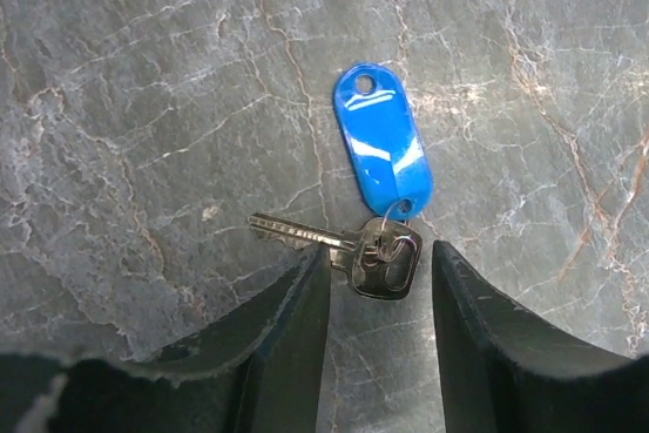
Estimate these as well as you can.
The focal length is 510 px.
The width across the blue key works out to 2.2cm.
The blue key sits 15.4cm from the camera.
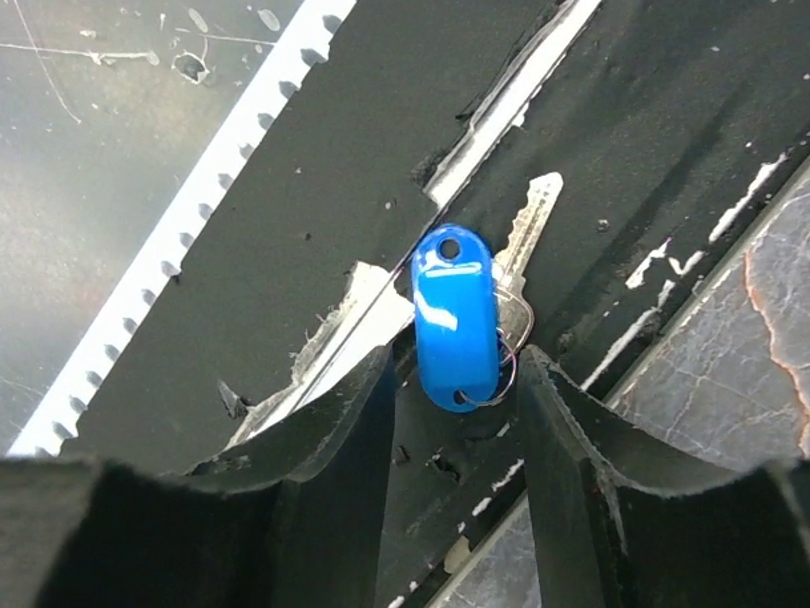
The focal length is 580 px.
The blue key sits 14.2cm from the camera.
